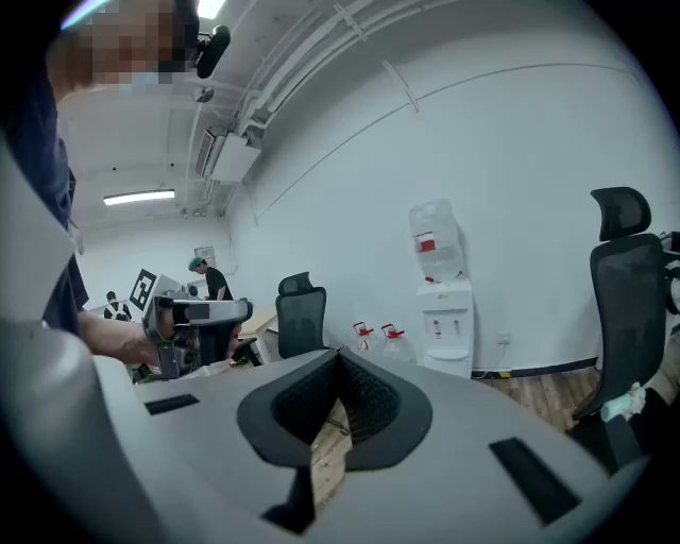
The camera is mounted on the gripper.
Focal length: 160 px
**Question:** How far away from the viewer does the dispenser at pixel 445,316 sit in feet?
**Answer:** Roughly 2.6 ft

**Question:** Which of these is closer to the viewer: the spot at pixel 266,272 or the spot at pixel 408,203?
**Answer:** The spot at pixel 408,203

**Question:** What's the extra depth of the spot at pixel 238,255 beyond the spot at pixel 300,191 in feet?
**Answer:** Roughly 5.5 ft

**Question:** From the camera, how far is the spot at pixel 451,182 in feet?
**Answer:** Roughly 2.8 ft

**Question:** Who's closer to the camera, the spot at pixel 224,183 or the spot at pixel 352,325?
**Answer:** The spot at pixel 352,325

